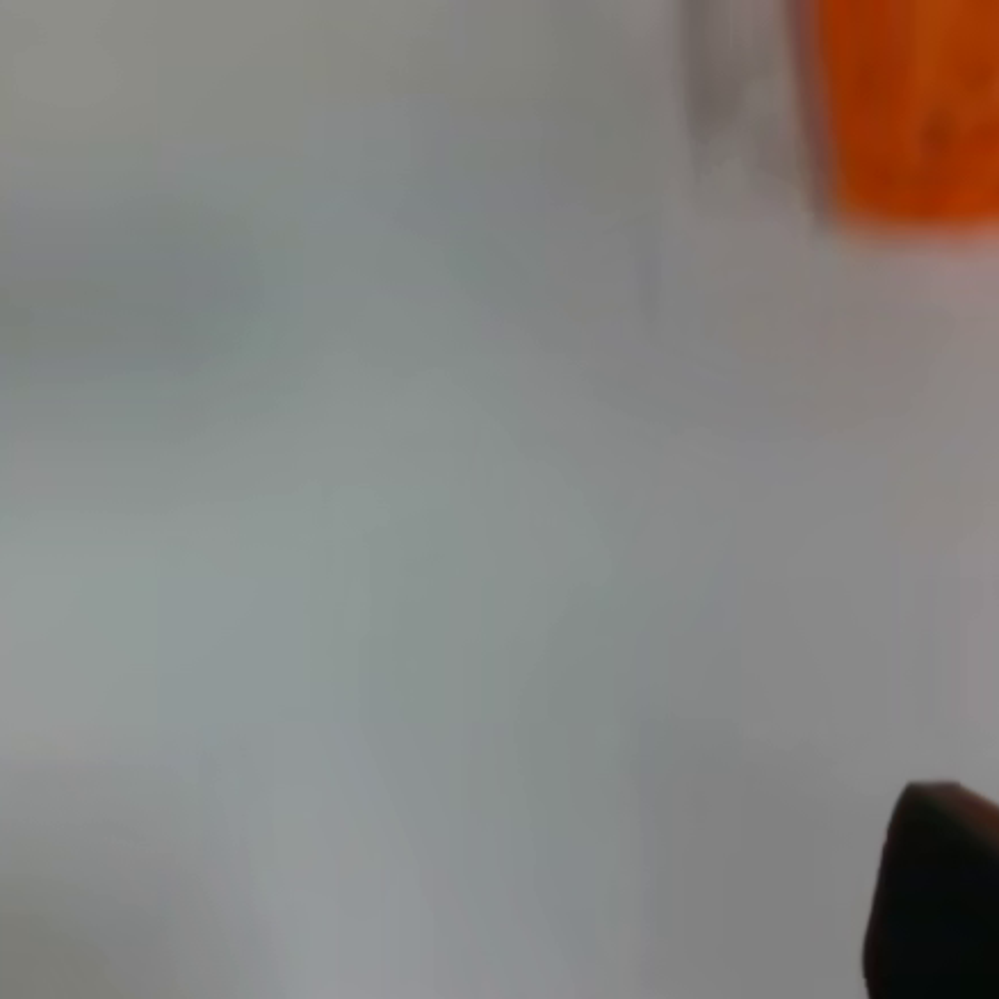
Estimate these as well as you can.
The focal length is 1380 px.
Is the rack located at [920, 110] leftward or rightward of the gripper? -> right
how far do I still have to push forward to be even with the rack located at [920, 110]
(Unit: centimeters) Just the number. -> 31.0
